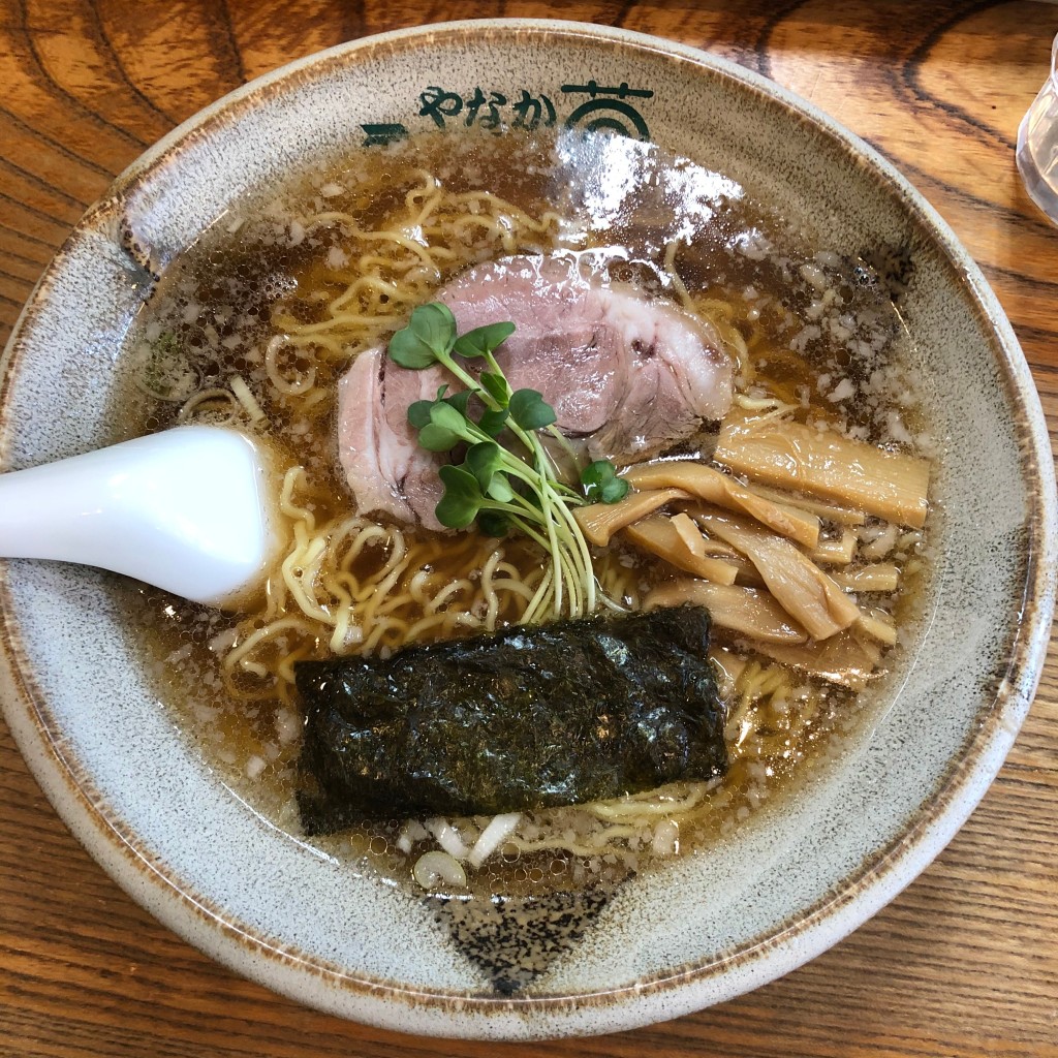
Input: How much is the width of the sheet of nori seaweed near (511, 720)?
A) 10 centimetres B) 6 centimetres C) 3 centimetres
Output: C
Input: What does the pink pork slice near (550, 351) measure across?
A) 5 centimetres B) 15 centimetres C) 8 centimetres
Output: A
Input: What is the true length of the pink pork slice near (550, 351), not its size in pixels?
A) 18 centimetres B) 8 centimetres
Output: B
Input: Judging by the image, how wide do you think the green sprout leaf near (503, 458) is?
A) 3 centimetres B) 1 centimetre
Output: A
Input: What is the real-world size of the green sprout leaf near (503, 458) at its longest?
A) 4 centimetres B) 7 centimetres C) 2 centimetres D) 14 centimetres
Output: B
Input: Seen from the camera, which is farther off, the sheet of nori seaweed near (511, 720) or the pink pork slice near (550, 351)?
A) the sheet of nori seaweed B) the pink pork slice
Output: B
